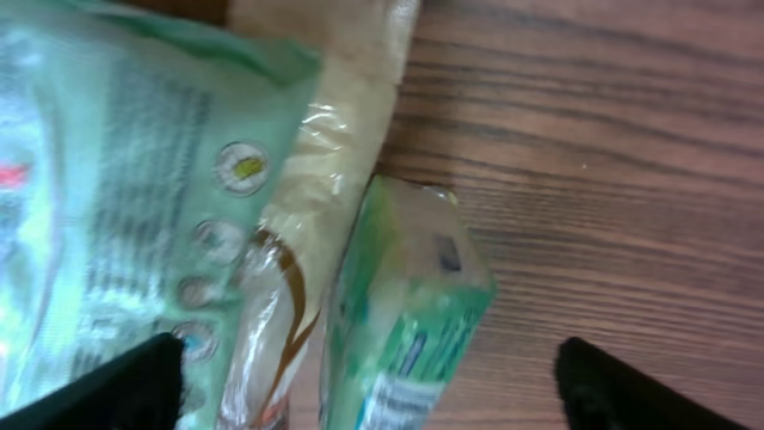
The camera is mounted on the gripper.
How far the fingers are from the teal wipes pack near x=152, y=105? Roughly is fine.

~7 cm

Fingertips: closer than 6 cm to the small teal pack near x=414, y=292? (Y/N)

Y

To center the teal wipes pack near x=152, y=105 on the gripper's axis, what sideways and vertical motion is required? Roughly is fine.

4 cm to the left, 6 cm up

